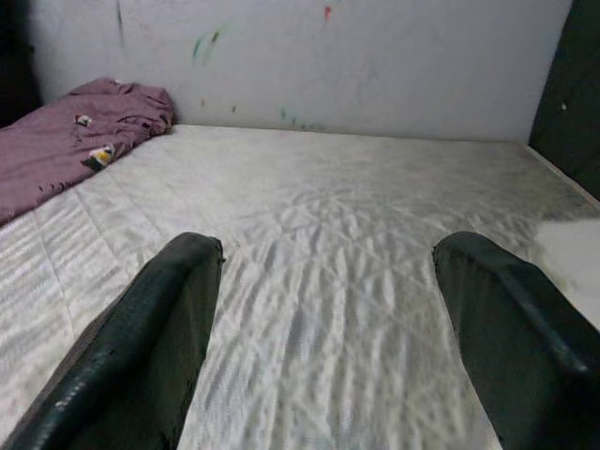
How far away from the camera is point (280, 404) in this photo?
0.426 metres

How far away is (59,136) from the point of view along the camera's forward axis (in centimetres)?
113.5

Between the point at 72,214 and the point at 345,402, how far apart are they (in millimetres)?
701

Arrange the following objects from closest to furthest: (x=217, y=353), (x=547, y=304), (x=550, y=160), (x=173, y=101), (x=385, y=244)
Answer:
(x=547, y=304)
(x=217, y=353)
(x=385, y=244)
(x=550, y=160)
(x=173, y=101)

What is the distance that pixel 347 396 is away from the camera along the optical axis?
43.7 cm

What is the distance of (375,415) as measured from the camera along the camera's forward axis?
41.7 cm

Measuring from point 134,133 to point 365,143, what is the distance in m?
0.738

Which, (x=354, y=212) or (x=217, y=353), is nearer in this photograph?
(x=217, y=353)

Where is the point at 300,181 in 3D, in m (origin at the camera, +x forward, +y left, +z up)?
(0.969, 0.000, 0.103)

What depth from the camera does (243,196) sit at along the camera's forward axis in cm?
89.1

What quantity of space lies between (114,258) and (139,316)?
0.686 m

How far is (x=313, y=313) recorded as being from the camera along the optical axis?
55.6 cm

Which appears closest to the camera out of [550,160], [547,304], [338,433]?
[547,304]

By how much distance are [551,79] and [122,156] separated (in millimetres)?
1289

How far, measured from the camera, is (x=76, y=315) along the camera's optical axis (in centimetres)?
55.1

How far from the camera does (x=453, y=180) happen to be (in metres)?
0.984

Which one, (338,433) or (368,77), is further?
(368,77)

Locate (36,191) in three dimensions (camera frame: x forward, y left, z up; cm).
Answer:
(87.2, 60.7, 7.0)

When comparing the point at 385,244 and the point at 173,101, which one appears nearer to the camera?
the point at 385,244

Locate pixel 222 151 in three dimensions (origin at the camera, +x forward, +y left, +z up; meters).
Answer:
(1.164, 0.237, 0.216)

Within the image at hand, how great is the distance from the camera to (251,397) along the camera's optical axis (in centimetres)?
43.2

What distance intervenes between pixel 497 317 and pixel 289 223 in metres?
0.712

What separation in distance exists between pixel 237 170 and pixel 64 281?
526 millimetres
